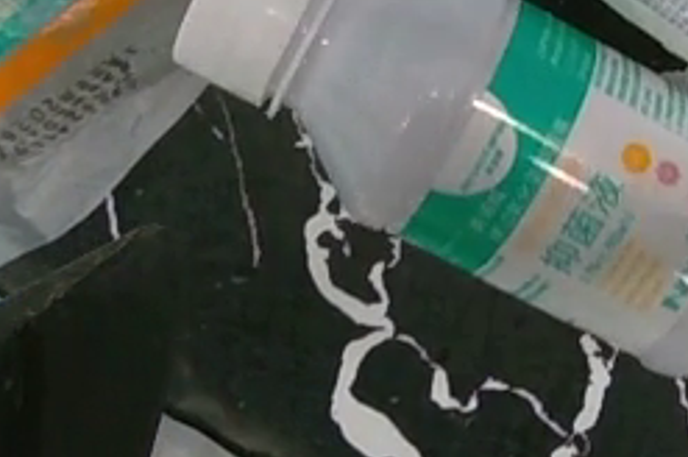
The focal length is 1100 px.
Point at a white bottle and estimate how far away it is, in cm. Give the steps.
Pixel: (480, 132)
Endpoints: (421, 243), (549, 18)
Size in pixels = √((549 - 421)² + (243 - 18)²) = 259 px
Physical size ≈ 4.0 cm
Depth = focal length · physical size / size in pixels = 1100 · 4.0 / 259 = 17.0 cm
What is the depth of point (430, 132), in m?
0.163
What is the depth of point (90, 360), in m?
0.114
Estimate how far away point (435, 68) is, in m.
0.163
